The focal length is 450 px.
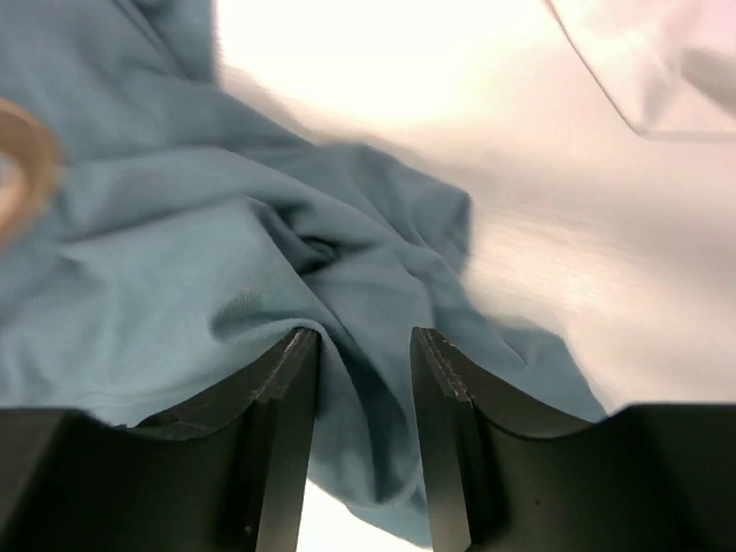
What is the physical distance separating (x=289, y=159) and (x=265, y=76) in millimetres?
50

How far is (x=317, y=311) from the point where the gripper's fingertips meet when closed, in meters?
0.020

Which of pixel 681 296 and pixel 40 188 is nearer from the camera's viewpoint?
pixel 40 188

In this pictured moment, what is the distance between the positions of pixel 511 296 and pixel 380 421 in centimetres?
9.9

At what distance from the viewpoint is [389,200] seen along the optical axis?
205mm

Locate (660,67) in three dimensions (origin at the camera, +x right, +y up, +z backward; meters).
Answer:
(0.130, 0.090, -0.196)

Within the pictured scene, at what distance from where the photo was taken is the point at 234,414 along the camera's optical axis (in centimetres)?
7.6

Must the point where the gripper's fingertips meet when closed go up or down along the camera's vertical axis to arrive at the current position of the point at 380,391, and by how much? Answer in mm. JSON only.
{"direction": "down", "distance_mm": 22}

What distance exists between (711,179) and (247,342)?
0.714 feet

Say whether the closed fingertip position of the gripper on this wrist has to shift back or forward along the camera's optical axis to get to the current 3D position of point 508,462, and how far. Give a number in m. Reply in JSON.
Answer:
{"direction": "back", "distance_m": 0.100}

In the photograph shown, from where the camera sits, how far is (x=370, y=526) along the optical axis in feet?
0.795

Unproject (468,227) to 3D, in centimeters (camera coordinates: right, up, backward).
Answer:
(5.0, 2.3, -21.7)

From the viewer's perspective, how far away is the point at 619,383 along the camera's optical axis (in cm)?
22.4

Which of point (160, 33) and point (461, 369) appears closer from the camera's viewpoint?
point (461, 369)

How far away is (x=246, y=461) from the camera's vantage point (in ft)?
0.218

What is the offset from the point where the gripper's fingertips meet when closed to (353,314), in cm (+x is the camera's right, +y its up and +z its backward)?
(-0.4, 0.6, -1.6)

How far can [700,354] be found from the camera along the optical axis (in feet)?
0.715

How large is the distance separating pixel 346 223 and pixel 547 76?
0.119m

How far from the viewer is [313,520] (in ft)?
0.814

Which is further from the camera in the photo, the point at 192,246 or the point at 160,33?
the point at 160,33

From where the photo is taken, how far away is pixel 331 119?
0.719 feet

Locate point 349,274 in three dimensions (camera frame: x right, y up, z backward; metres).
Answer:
(-0.006, 0.000, -0.174)

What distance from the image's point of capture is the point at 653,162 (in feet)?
0.684

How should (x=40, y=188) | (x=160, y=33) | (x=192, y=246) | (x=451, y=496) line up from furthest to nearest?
1. (x=160, y=33)
2. (x=40, y=188)
3. (x=192, y=246)
4. (x=451, y=496)

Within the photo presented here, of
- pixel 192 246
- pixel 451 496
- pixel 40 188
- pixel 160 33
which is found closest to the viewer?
pixel 451 496

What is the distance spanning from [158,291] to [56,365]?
0.178ft

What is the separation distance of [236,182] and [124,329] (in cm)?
7.0
